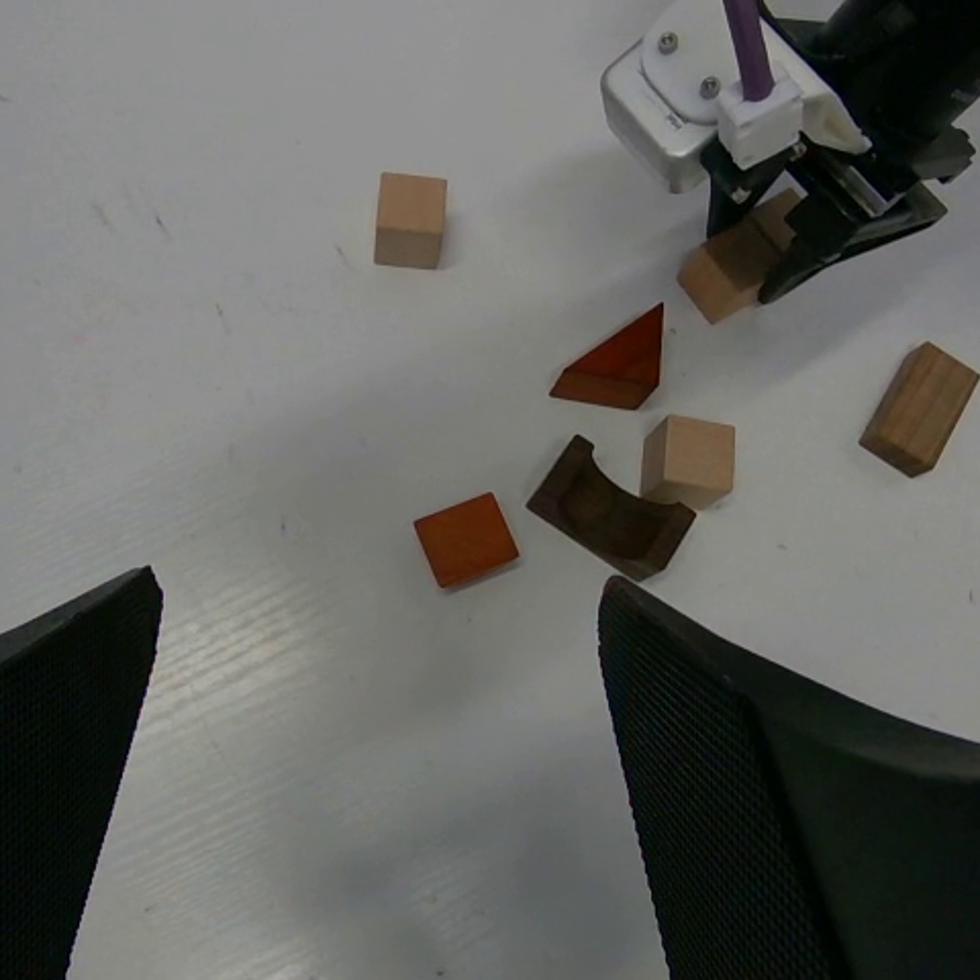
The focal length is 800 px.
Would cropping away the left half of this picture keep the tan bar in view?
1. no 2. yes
2
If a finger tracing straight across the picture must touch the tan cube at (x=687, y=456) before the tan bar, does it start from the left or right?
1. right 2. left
2
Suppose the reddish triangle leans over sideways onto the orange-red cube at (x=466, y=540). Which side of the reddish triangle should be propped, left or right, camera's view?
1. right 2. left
2
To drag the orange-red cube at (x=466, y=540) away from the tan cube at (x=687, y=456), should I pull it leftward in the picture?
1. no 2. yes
2
